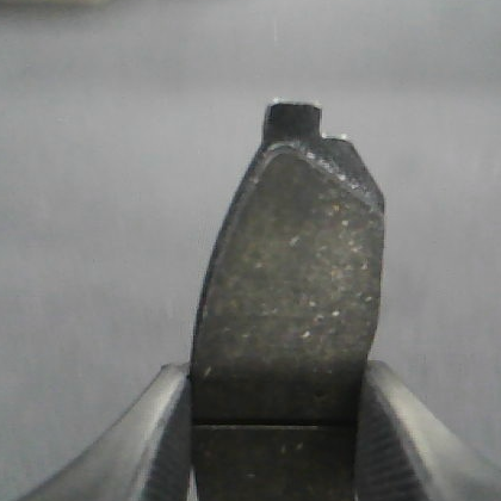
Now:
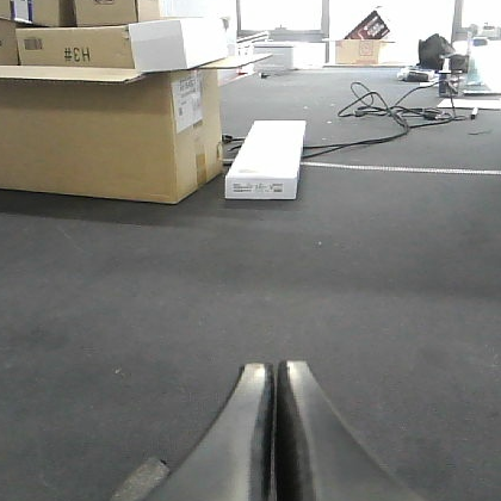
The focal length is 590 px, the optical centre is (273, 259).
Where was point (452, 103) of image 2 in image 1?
out of view
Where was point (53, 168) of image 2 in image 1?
out of view
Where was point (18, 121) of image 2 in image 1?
out of view
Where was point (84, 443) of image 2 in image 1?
[12, 296]
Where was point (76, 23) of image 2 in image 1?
out of view
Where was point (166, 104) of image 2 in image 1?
out of view
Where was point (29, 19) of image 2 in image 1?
out of view
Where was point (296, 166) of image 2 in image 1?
out of view
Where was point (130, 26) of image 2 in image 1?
out of view
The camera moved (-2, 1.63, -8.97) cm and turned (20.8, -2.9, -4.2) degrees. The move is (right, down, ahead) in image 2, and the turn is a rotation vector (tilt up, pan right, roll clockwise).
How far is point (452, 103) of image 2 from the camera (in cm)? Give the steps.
In image 1: out of view, so can't triangulate
Estimated depth ≈ 213.7 cm
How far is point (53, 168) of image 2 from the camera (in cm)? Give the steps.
In image 1: out of view, so can't triangulate
Estimated depth ≈ 116.5 cm
